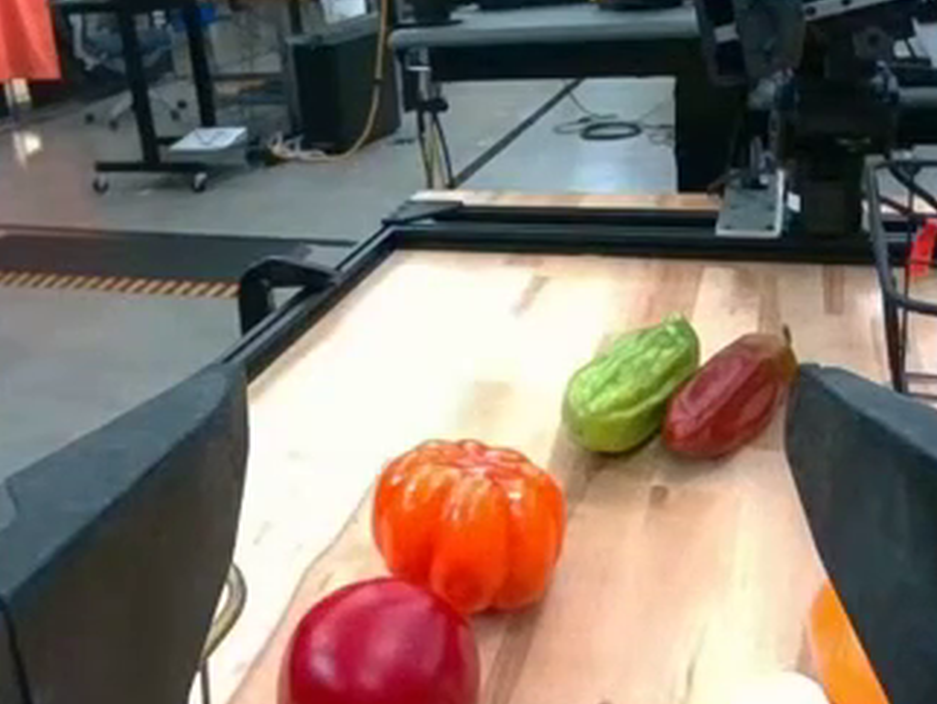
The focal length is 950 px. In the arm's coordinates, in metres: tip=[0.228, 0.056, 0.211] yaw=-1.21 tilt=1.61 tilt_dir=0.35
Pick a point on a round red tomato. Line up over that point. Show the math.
Round red tomato: pixel (379, 676)
Going straight down, the gripper lands: below the image
Gap right in the image ≈ -0.041 m
Gap up in the image ≈ 0.145 m
Image right, in the arm's axes = (cos(yaw), sin(yaw)) = (cos(-1.21), sin(-1.21)) = (0.353, -0.936)
Image up, in the arm's axes = (-sin(yaw), cos(yaw)) = (0.936, 0.353)
Move = gap right · image right + gap up · image up = -0.041 · (0.353, -0.936) + 0.145 · (0.936, 0.353) = (0.121, 0.090) m
Goal = tip + move = (0.228, 0.056) + (0.121, 0.090) = (0.349, 0.146) m
Distance to move = √(0.121² + 0.090²) = 0.151 m
Lined up before the move (within 0.02 m)? 0.151 ≥ 0.02, so no
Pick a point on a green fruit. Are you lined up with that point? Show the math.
Green fruit: pixel (618, 391)
Going straight down, the gripper lands: below the image
Gap right in the image ≈ 0.070 m
Gap up in the image ≈ 0.342 m
Image right, in the arm's axes = (cos(yaw), sin(yaw)) = (cos(-1.21), sin(-1.21)) = (0.353, -0.936)
Image up, in the arm's axes = (-sin(yaw), cos(yaw)) = (0.936, 0.353)
Move = gap right · image right + gap up · image up = 0.070 · (0.353, -0.936) + 0.342 · (0.936, 0.353) = (0.345, 0.055) m
Goal = tip + move = (0.228, 0.056) + (0.345, 0.055) = (0.573, 0.111) m
Distance to move = √(0.345² + 0.055²) = 0.349 m
Lined up (within 0.02 m)? 0.349 ≥ 0.02, so no
